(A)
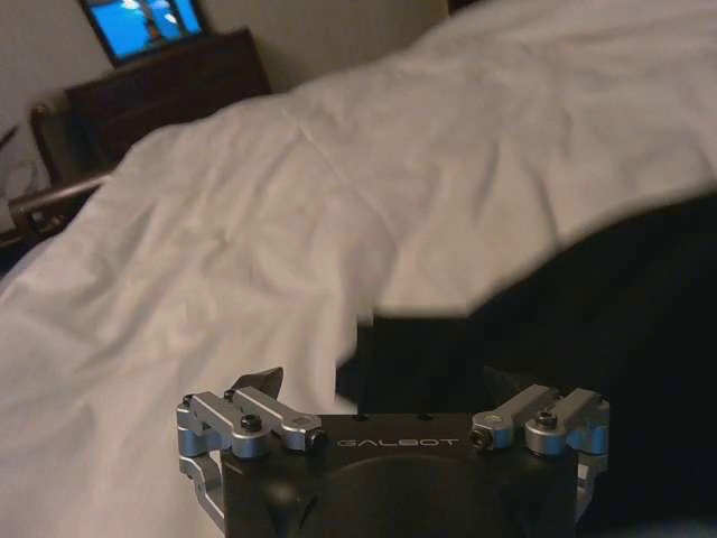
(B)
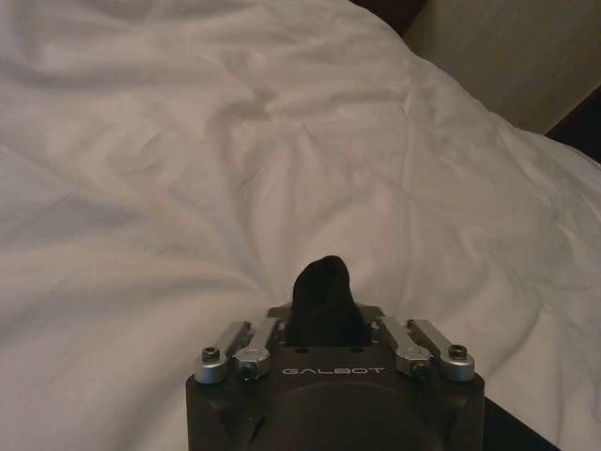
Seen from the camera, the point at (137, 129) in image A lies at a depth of 273.8 cm.
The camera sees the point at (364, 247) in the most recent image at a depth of 27.6 cm.
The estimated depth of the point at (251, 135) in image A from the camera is 97.8 cm.
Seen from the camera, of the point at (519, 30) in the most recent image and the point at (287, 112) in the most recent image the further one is the point at (519, 30) in the most recent image.
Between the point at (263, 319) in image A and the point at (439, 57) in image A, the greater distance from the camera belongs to the point at (439, 57) in image A.
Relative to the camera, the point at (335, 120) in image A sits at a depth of 91.7 cm.
